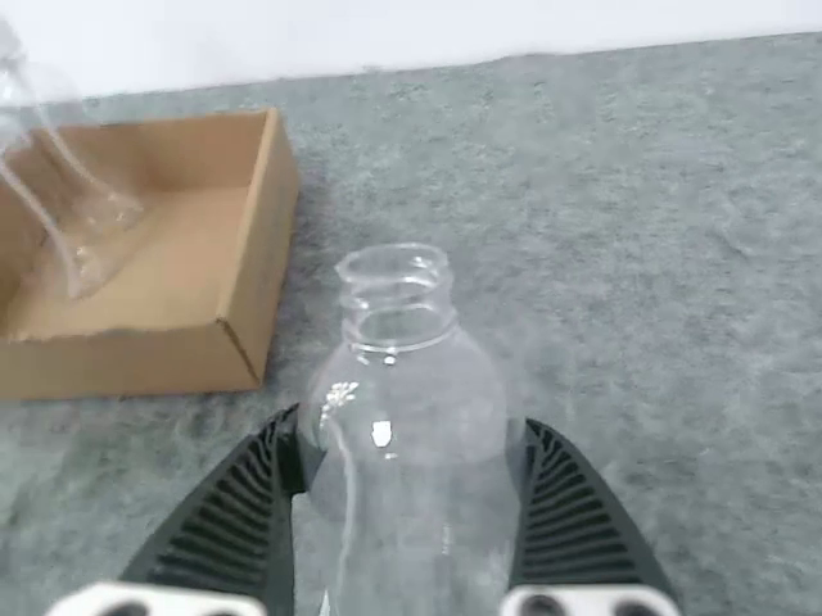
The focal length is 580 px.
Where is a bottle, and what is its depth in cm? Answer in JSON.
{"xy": [412, 448], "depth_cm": 10.9}
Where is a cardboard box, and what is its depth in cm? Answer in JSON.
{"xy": [186, 345], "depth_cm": 23.9}
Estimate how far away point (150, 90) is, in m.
0.476
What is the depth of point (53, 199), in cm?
34.3
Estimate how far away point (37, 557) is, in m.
0.227
